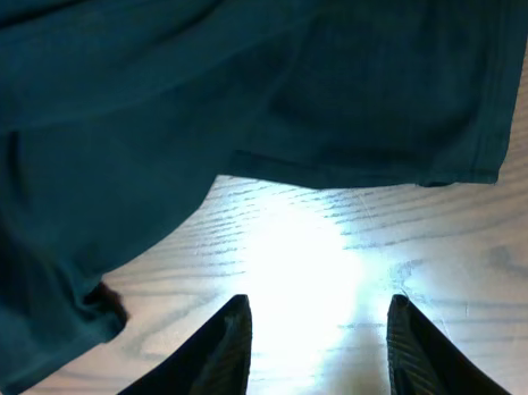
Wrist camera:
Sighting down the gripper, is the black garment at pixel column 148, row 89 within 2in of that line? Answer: no
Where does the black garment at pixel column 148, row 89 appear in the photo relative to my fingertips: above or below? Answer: above
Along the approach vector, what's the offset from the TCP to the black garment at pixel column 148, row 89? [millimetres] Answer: 173mm
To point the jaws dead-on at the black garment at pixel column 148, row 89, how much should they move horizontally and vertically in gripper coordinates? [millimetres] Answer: 114mm to the left / 31mm up
